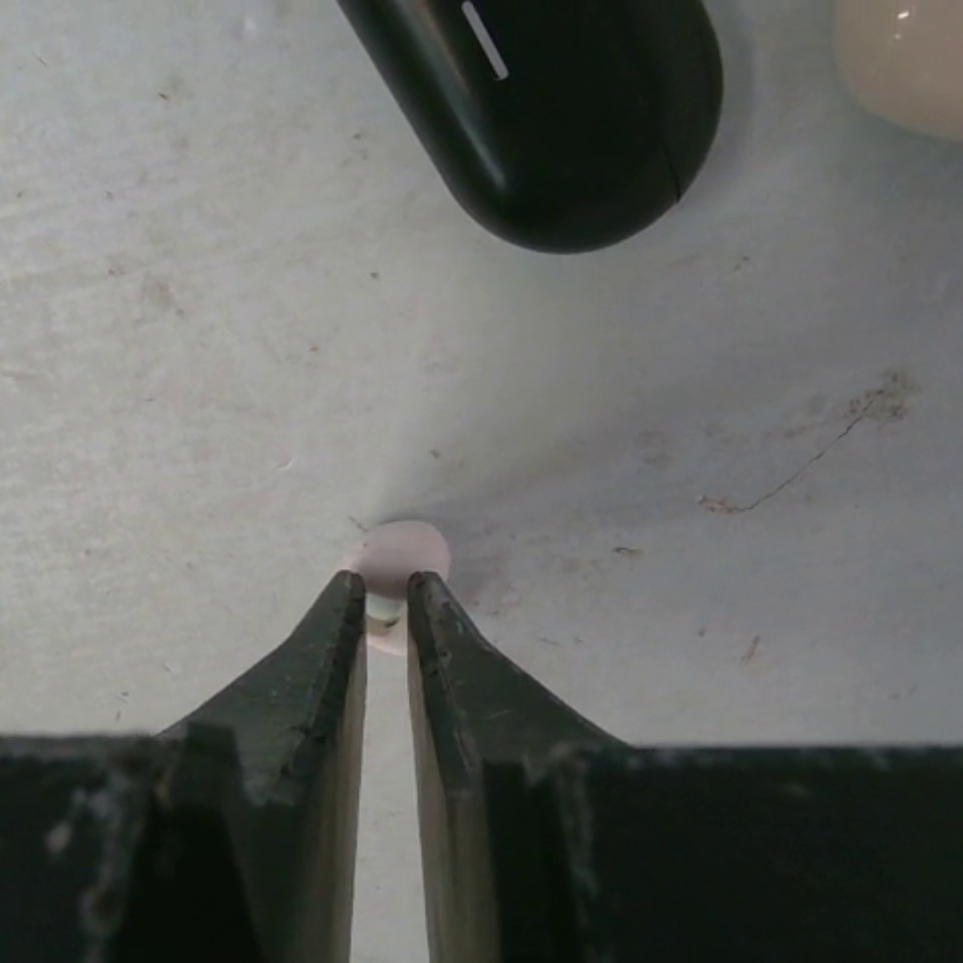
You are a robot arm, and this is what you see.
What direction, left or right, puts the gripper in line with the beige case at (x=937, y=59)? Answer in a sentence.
For the beige case, it's right.

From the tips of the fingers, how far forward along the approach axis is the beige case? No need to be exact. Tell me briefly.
Close to 3 centimetres.

